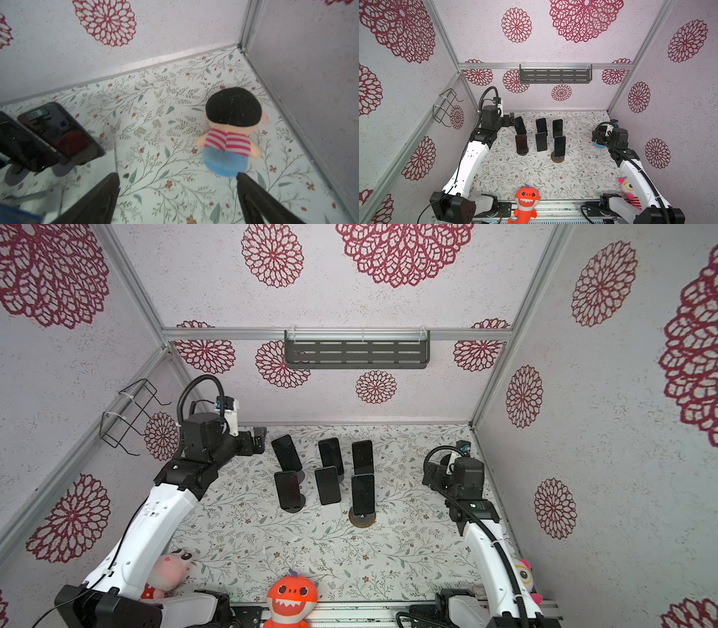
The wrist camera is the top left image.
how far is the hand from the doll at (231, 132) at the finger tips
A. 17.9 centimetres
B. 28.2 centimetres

A.

